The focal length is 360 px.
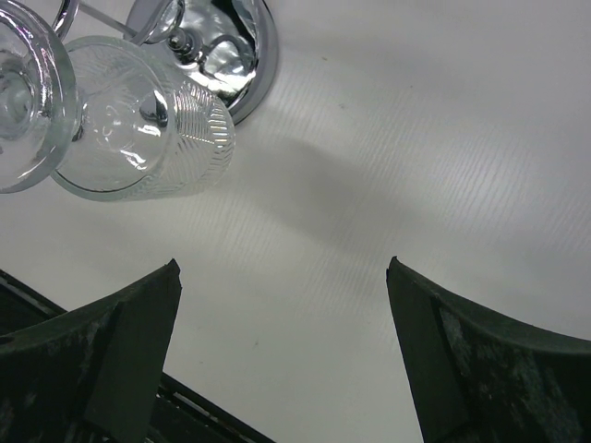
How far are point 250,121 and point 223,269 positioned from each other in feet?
0.464

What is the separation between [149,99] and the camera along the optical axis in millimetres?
144

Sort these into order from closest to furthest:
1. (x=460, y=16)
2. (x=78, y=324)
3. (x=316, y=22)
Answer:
(x=78, y=324), (x=460, y=16), (x=316, y=22)

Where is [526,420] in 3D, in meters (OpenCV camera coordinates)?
(0.040, 0.034, 0.062)

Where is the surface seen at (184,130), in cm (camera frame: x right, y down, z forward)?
(-5.0, -4.0, 15.7)

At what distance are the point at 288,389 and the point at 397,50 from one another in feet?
1.045

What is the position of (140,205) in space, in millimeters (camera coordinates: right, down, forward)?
(-160, -18, 367)

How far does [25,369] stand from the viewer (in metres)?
0.065

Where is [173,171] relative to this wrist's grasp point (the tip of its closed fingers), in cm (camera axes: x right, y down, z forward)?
(-5.0, -4.3, 1.4)

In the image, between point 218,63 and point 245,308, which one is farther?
point 245,308

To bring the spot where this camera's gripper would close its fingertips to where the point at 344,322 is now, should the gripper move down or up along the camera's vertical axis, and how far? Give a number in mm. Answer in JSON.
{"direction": "down", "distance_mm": 70}

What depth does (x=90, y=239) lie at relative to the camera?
15.33 inches

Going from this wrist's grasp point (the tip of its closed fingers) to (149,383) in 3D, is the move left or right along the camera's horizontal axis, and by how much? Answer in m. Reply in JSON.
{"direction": "left", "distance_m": 0.042}

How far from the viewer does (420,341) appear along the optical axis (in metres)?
0.109

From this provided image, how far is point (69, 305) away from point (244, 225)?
23.8 centimetres

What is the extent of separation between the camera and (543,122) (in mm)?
269

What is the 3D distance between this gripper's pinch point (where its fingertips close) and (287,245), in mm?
183

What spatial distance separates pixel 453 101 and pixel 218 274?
25.8 centimetres

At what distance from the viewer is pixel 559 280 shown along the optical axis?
0.278 meters

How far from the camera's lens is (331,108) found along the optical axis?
0.307 meters

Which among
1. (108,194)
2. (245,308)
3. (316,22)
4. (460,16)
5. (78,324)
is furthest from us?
(245,308)

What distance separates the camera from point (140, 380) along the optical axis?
110 mm

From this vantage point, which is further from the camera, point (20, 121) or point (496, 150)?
point (496, 150)

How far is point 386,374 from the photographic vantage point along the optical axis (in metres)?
0.322

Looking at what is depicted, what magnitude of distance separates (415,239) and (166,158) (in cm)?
21.8

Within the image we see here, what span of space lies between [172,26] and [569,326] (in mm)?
410

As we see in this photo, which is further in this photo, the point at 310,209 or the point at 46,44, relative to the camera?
the point at 310,209
